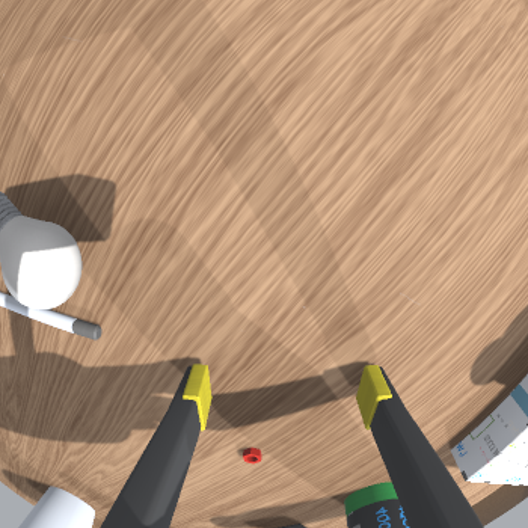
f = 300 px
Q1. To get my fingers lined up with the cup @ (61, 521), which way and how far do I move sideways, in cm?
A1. Left by 21.1 centimetres

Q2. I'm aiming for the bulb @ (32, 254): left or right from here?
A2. Left

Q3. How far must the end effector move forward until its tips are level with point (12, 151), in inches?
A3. 0.3 inches

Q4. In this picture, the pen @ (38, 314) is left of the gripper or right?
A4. Left

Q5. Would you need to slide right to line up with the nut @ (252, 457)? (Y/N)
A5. N

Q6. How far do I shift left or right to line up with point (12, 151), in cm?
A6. Left by 12.4 centimetres

